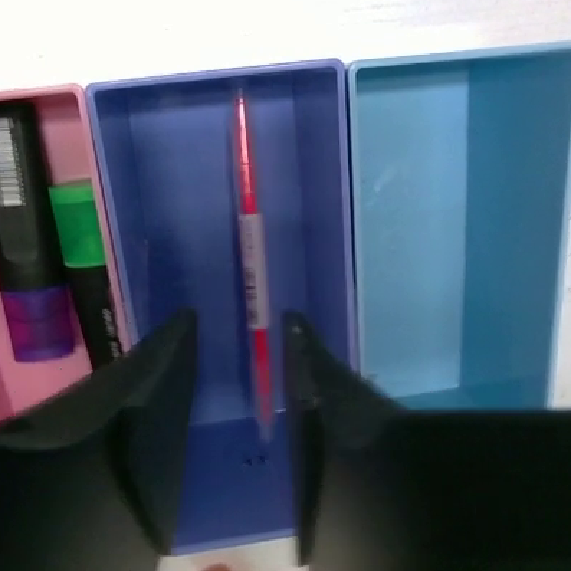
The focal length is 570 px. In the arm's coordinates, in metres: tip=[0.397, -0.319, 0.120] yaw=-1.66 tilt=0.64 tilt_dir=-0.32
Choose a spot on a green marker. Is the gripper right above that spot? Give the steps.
Green marker: at (79, 233)
Spot straight below the gripper: (209, 237)
Error right in the picture ≈ -0.052 m
Error up in the picture ≈ 0.006 m
Picture right, in the arm's axes = (cos(yaw), sin(yaw)) = (cos(-1.66), sin(-1.66)) = (-0.089, -0.996)
Picture up, in the arm's axes = (-sin(yaw), cos(yaw)) = (0.996, -0.089)
Move = error right · picture right + error up · picture up = -0.052 · (-0.089, -0.996) + 0.006 · (0.996, -0.089) = (0.011, 0.051) m
Target = tip + move = (0.397, -0.319) + (0.011, 0.051) = (0.408, -0.268) m
Length of the move = √(0.011² + 0.051²) = 0.052 m
Lined up (within 0.02 m)? 0.052 ≥ 0.02, so no
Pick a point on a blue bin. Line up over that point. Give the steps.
Blue bin: at (161, 197)
Spot straight below the gripper: (209, 237)
Error right in the picture ≈ -0.020 m
Error up in the picture ≈ 0.017 m
Picture right, in the arm's axes = (cos(yaw), sin(yaw)) = (cos(-1.66), sin(-1.66)) = (-0.089, -0.996)
Picture up, in the arm's axes = (-sin(yaw), cos(yaw)) = (0.996, -0.089)
Move = error right · picture right + error up · picture up = -0.020 · (-0.089, -0.996) + 0.017 · (0.996, -0.089) = (0.019, 0.018) m
Target = tip + move = (0.397, -0.319) + (0.019, 0.018) = (0.416, -0.301) m
Length of the move = √(0.019² + 0.018²) = 0.026 m
Lined up already (within 0.02 m)? 0.026 ≥ 0.02, so no
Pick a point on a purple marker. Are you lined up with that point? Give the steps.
Purple marker: at (26, 240)
Spot straight below the gripper: (209, 237)
Error right in the picture ≈ -0.073 m
Error up in the picture ≈ 0.005 m
Picture right, in the arm's axes = (cos(yaw), sin(yaw)) = (cos(-1.66), sin(-1.66)) = (-0.089, -0.996)
Picture up, in the arm's axes = (-sin(yaw), cos(yaw)) = (0.996, -0.089)
Move = error right · picture right + error up · picture up = -0.073 · (-0.089, -0.996) + 0.005 · (0.996, -0.089) = (0.011, 0.072) m
Target = tip + move = (0.397, -0.319) + (0.011, 0.072) = (0.408, -0.247) m
Length of the move = √(0.011² + 0.072²) = 0.073 m
Lined up (within 0.02 m)? 0.073 ≥ 0.02, so no
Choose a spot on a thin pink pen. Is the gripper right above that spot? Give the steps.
Thin pink pen: at (248, 227)
Spot straight below the gripper: (209, 237)
Error right in the picture ≈ 0.014 m
Error up in the picture ≈ 0.007 m
Picture right, in the arm's axes = (cos(yaw), sin(yaw)) = (cos(-1.66), sin(-1.66)) = (-0.089, -0.996)
Picture up, in the arm's axes = (-sin(yaw), cos(yaw)) = (0.996, -0.089)
Move = error right · picture right + error up · picture up = 0.014 · (-0.089, -0.996) + 0.007 · (0.996, -0.089) = (0.006, -0.015) m
Target = tip + move = (0.397, -0.319) + (0.006, -0.015) = (0.403, -0.334) m
Length of the move = √(0.006² + (-0.015)²) = 0.016 m
Lined up (within 0.02 m)? 0.016 < 0.02, so yes
